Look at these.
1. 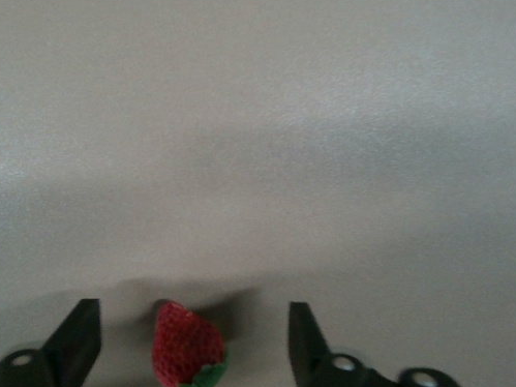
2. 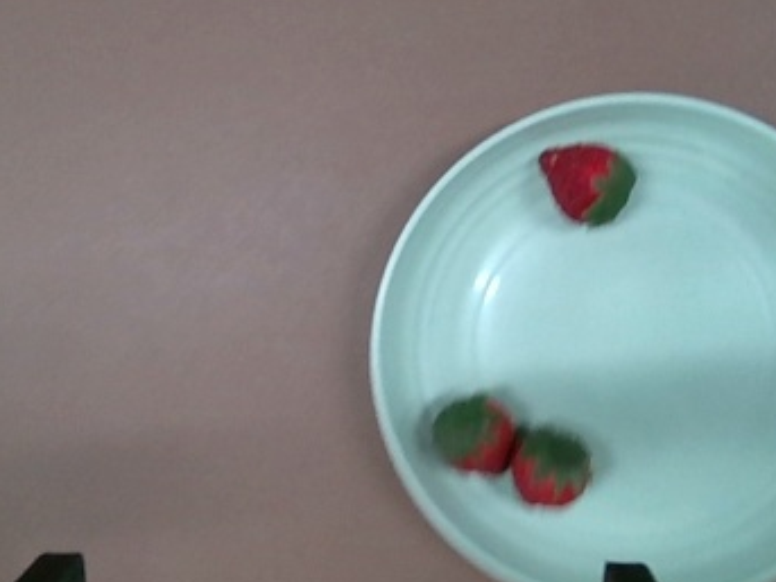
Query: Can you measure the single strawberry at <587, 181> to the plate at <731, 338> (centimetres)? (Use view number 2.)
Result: They're about 8.8 cm apart.
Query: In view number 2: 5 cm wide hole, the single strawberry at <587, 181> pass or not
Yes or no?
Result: Yes
